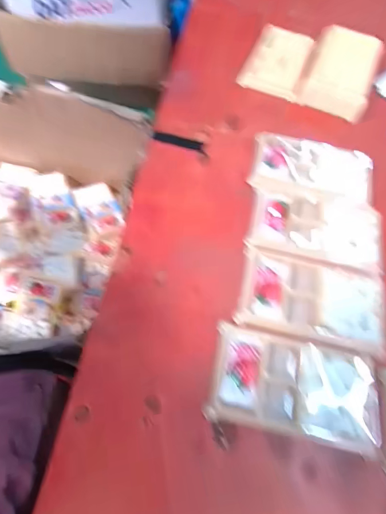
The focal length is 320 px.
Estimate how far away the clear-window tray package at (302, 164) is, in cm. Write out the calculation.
Edges: (254, 160), (372, 177)
Actual span ≈ 13.7 cm
Apparent span = √((372 - 254)² + (177 - 160)²) = 119 px
Depth = focal length · actual span / apparent span = 320 · 13.7 / 119 = 36.8 cm
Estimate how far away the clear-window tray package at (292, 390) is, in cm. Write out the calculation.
Edges: (214, 370), (379, 409)
Actual span ≈ 14.1 cm
Apparent span = √((379 - 214)² + (409 - 370)²) = 170 px
Depth = focal length · actual span / apparent span = 320 · 14.1 / 170 = 26.5 cm
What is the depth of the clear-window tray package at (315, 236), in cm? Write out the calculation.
Edges: (252, 213), (381, 243)
Actual span ≈ 14.0 cm
Apparent span = √((381 - 252)² + (243 - 213)²) = 132 px
Depth = focal length · actual span / apparent span = 320 · 14.0 / 132 = 33.9 cm
